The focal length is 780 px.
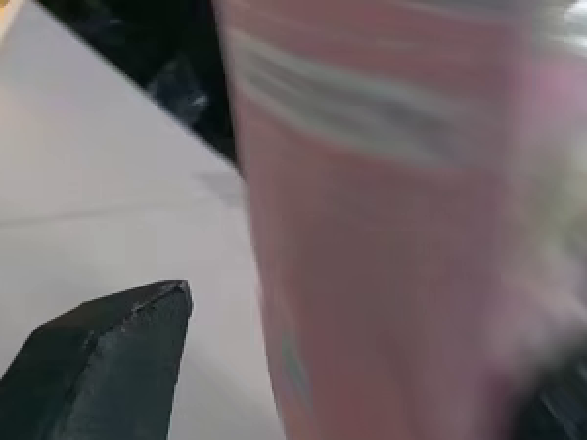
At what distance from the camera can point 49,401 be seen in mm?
68

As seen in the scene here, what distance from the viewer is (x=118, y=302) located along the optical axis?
9.1 centimetres

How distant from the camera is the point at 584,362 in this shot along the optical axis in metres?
0.13

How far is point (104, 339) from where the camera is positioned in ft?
0.25

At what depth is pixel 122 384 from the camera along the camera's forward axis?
7.9 cm

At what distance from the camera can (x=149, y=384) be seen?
0.09 metres
